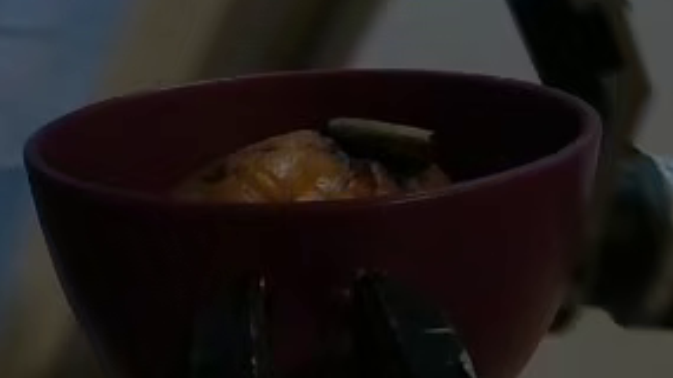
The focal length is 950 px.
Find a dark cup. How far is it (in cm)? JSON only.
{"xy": [485, 244], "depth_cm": 11.8}
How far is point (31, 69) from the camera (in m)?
0.341
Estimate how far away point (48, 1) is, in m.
0.332
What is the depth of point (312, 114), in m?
0.201
